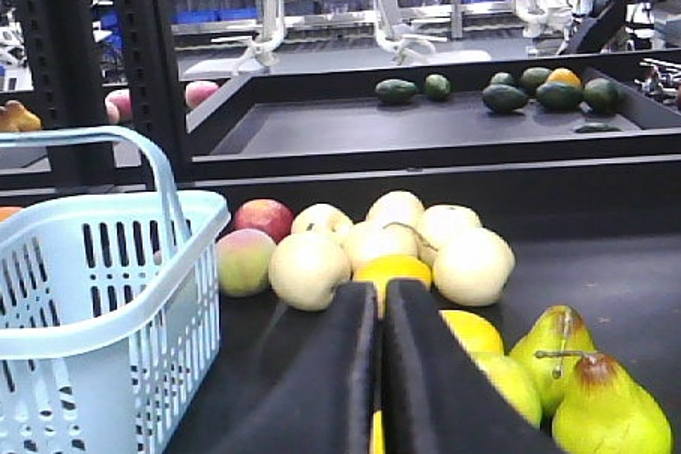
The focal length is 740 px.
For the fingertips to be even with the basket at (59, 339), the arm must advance 27.8 centimeters.
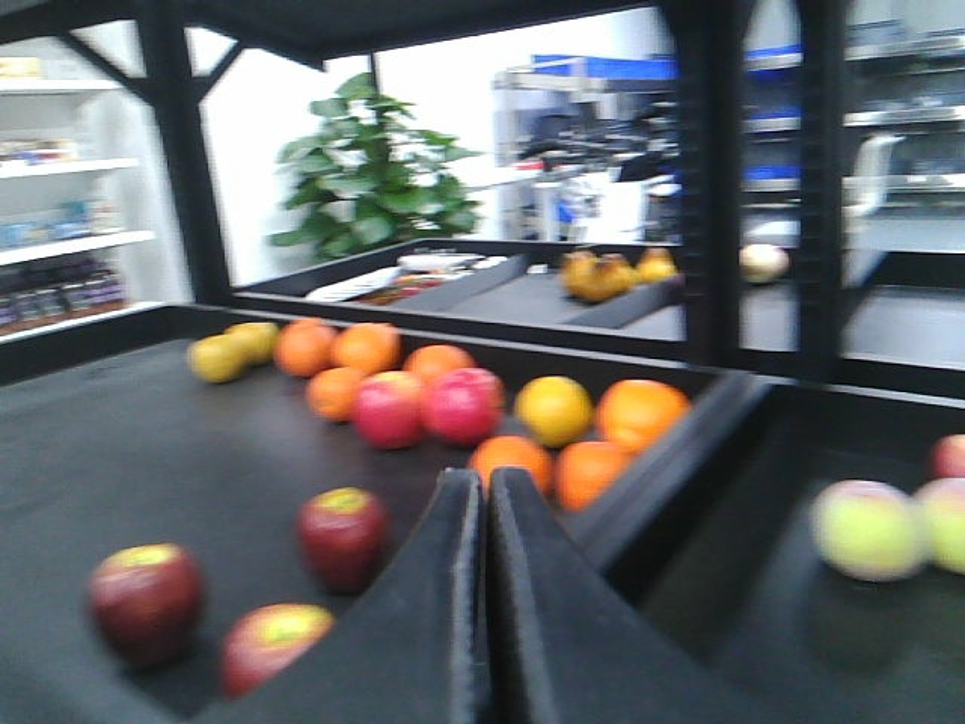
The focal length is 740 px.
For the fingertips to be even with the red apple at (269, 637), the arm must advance 25.7 centimeters.
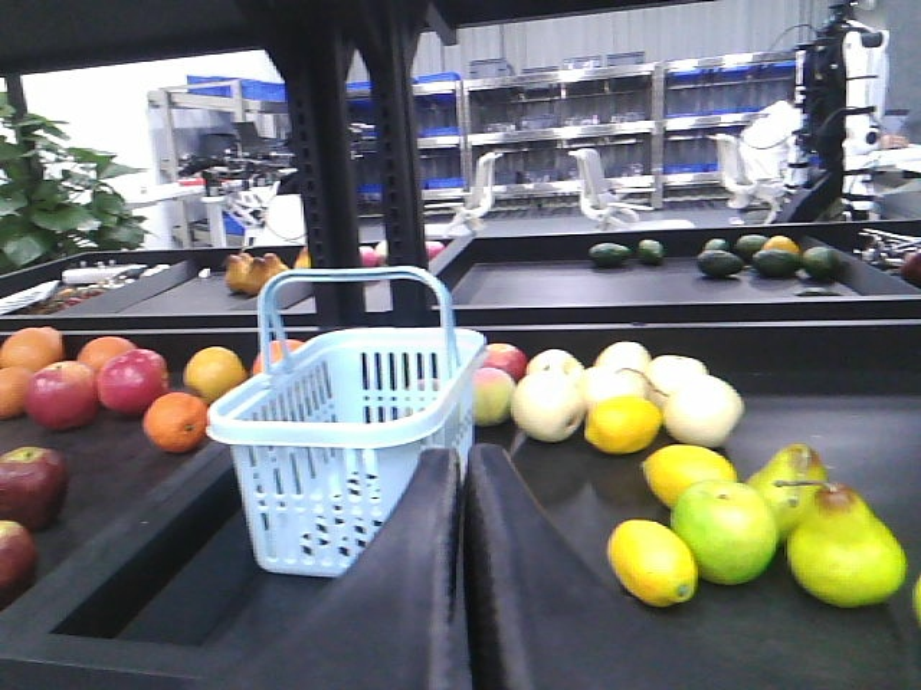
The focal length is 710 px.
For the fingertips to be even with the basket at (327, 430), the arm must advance 36.8 centimeters.
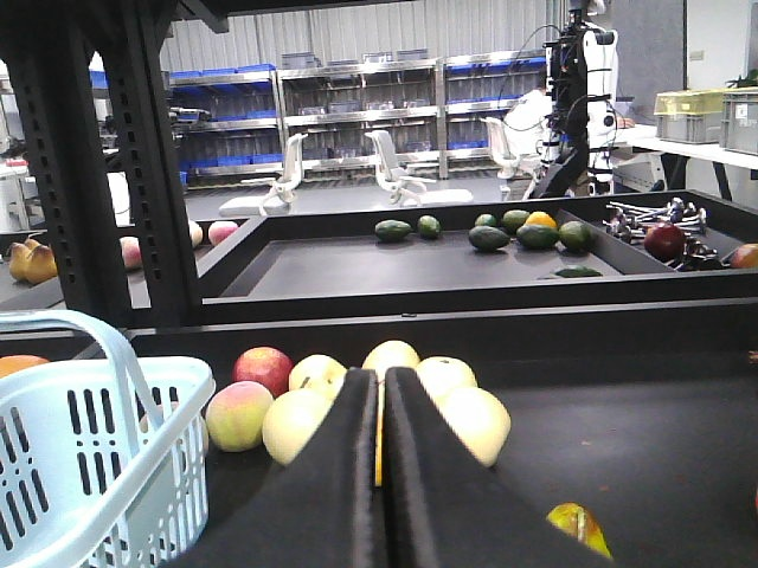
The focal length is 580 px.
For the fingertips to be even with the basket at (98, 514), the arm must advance 16.4 centimeters.
